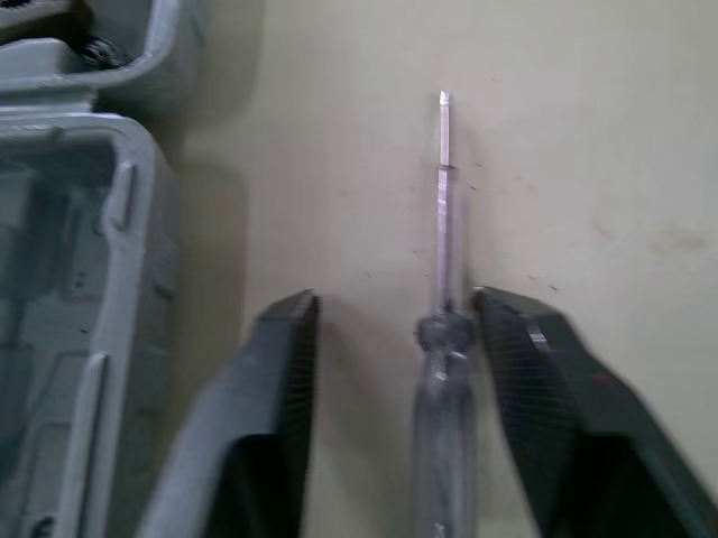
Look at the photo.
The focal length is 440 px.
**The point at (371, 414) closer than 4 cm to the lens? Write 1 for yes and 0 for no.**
0

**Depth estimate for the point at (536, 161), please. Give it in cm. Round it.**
11

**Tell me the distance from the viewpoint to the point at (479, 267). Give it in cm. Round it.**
10

